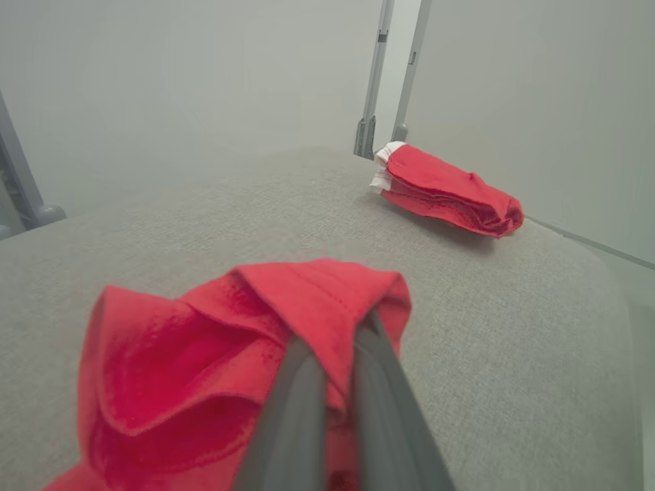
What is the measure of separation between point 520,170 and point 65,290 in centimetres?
107.7

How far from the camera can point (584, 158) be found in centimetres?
86.1

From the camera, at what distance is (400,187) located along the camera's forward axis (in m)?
0.348

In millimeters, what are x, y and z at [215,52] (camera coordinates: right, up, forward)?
(-216, 375, 666)

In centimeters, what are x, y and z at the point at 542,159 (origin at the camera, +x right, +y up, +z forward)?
(60.7, 24.6, 92.0)

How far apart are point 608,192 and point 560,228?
0.152 m

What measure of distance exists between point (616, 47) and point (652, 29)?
0.072 m

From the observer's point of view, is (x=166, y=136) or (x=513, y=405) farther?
(x=166, y=136)

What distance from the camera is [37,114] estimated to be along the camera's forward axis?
49.2 cm

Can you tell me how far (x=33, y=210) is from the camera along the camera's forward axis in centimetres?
53.9

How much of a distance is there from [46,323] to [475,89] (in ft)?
3.499

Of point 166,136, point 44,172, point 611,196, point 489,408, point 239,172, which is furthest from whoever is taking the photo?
point 611,196

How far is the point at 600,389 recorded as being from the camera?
0.217m

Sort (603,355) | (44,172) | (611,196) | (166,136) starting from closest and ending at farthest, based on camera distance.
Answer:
(603,355) → (44,172) → (166,136) → (611,196)

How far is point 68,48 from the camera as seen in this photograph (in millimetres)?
486

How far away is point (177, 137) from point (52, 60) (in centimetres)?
22.5

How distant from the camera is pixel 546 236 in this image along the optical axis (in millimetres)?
371

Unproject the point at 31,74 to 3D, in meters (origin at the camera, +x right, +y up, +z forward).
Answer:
(-0.407, 0.236, 0.468)

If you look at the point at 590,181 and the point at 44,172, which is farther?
the point at 590,181

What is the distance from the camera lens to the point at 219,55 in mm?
676

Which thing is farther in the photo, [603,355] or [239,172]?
[239,172]

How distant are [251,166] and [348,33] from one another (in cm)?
71.7

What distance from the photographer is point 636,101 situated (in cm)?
75.2
